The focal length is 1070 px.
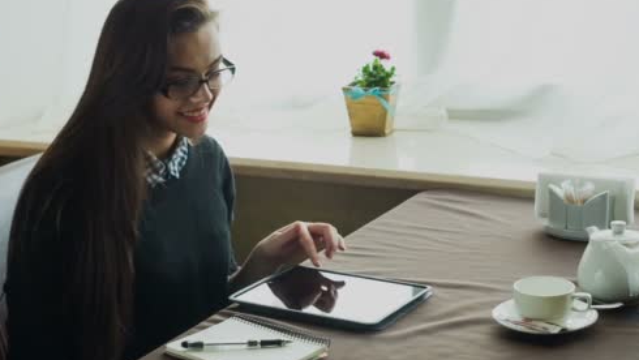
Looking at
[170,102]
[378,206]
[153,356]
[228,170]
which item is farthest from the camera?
[378,206]

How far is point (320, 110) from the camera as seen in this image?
259 centimetres

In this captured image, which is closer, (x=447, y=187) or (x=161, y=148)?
(x=161, y=148)

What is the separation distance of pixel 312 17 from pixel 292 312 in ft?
4.16

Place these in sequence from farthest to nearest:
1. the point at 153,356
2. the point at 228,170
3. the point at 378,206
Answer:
the point at 378,206 → the point at 228,170 → the point at 153,356

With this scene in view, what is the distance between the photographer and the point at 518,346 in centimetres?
134

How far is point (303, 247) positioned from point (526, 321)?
45 cm

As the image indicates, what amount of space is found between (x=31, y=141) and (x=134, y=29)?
1.05 metres

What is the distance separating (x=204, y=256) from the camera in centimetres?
176

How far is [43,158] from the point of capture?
1.57 m

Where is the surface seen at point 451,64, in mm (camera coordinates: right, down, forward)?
(306, -267, 2477)

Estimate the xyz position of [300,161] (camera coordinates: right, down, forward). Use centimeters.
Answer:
(-4, -4, 229)

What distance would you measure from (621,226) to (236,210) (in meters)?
1.10

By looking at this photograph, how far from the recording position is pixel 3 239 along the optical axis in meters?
1.85

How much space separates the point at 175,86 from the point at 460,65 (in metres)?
1.05

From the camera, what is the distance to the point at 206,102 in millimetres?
1600

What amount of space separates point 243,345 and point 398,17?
1.35 meters

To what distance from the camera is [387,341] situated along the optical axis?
136cm

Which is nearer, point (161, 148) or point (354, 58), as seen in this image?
point (161, 148)

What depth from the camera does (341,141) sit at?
2470 millimetres

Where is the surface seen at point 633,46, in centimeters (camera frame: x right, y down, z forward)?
(67, -28, 227)

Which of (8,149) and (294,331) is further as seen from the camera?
(8,149)

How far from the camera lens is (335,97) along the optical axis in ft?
8.53
